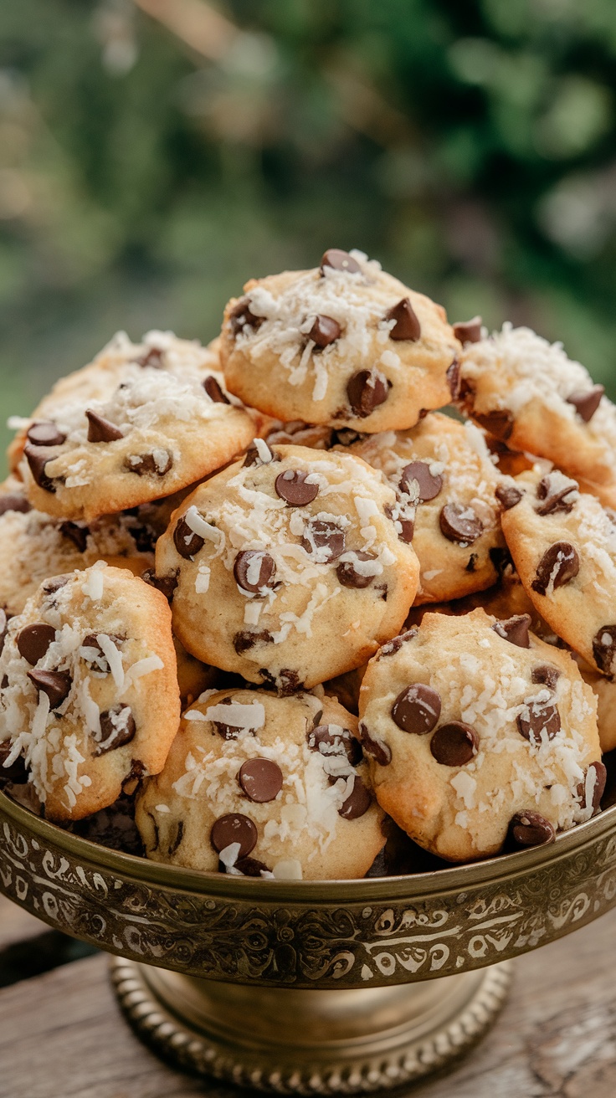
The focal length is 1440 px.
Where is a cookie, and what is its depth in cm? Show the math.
Position in the image: (288, 566)
Opposite edges: (169, 593), (404, 542)
Span in pixels = √((404 - 169)² + (593 - 542)²) = 240 px
Real span ≈ 5.7 cm
Depth = focal length × real span / span in pixels = 1440 × 5.7 / 240 = 34.2 cm
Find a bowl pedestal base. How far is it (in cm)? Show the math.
Position in the image: (309, 1027)
Opposite edges: (130, 1023), (483, 1030)
Span in pixels = √((483 - 130)² + (1030 - 1023)²) = 353 px
Real span ≈ 9.4 cm
Depth = focal length × real span / span in pixels = 1440 × 9.4 / 353 = 38.3 cm
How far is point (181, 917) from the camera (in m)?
0.32
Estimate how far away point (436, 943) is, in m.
0.32
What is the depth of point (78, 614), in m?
0.34
